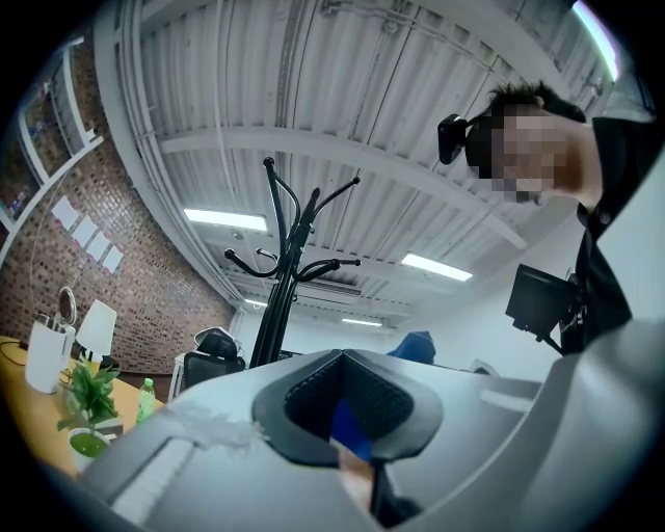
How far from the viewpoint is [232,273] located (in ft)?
11.497

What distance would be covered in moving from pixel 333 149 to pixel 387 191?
862 mm

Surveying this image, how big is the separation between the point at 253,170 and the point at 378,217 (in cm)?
176.1

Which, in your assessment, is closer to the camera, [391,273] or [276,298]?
[276,298]

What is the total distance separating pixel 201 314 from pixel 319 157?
432.8 centimetres

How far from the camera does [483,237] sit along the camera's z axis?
203.1 cm

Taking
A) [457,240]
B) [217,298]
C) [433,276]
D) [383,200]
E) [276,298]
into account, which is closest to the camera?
[276,298]

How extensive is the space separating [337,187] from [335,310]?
3.681m

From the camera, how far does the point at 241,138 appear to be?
105.7 centimetres

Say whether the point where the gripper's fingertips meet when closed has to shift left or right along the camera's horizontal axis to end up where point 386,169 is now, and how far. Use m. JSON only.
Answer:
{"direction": "right", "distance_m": 0.421}

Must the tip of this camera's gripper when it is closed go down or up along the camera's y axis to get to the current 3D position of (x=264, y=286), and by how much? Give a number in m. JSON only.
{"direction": "down", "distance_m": 0.300}

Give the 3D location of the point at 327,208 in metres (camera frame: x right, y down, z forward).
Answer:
(-0.162, -0.867, 2.044)

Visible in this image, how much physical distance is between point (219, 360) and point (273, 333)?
1.344 metres

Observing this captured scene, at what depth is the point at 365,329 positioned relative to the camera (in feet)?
15.627

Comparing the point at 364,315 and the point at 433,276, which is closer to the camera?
the point at 433,276

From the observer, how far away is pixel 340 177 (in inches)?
64.94

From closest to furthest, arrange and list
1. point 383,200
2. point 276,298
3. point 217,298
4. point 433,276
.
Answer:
point 276,298 → point 383,200 → point 433,276 → point 217,298

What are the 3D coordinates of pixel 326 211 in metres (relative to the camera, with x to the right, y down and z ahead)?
(-0.179, -0.839, 2.089)

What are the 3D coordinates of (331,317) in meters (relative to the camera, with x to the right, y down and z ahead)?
(-0.245, 1.453, 4.852)

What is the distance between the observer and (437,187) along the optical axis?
1.316m

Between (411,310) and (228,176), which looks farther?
(411,310)

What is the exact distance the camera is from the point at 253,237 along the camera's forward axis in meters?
2.521

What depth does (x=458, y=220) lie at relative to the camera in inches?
74.95

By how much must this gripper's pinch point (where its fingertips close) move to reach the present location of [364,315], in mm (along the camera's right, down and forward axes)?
(760, 1320, 4682)

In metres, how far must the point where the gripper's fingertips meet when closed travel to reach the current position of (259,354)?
0.213

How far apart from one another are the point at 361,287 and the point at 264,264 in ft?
7.787

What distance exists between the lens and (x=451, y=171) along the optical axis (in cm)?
138.1
